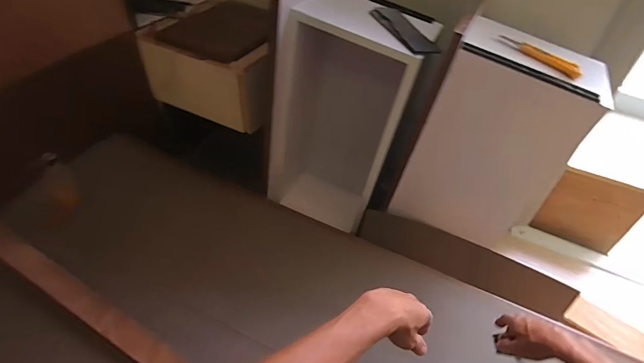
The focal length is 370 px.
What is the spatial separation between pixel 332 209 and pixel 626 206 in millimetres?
1017

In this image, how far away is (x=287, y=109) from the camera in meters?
1.071

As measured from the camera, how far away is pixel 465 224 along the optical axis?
106.0cm

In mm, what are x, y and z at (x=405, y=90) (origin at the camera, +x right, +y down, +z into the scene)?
(191, -207, 845)

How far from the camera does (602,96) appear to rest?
721mm

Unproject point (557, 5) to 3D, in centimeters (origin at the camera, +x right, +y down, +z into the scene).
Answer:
(63.9, -47.6, 99.2)

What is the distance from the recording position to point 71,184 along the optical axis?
1090 mm

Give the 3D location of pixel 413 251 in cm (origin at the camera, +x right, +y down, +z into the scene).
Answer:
(27.8, 21.3, 110.6)

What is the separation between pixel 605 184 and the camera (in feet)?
4.055

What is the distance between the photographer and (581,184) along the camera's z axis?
1274 millimetres

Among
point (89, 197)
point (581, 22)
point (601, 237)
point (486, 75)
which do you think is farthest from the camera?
point (601, 237)

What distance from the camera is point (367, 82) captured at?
1.181 metres

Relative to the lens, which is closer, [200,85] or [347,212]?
[200,85]

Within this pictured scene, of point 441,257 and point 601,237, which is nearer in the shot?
point 441,257

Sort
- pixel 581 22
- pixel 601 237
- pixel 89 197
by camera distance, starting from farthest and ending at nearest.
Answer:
pixel 601 237 > pixel 89 197 > pixel 581 22

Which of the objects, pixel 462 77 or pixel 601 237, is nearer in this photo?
pixel 462 77

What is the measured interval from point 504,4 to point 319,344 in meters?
1.160

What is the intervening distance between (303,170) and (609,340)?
1079mm

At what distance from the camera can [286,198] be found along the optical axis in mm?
1324

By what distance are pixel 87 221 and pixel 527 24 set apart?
139.1 centimetres

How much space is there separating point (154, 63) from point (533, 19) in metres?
1.165

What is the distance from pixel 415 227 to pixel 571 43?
64.1 centimetres

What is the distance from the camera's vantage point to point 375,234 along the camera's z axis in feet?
3.771
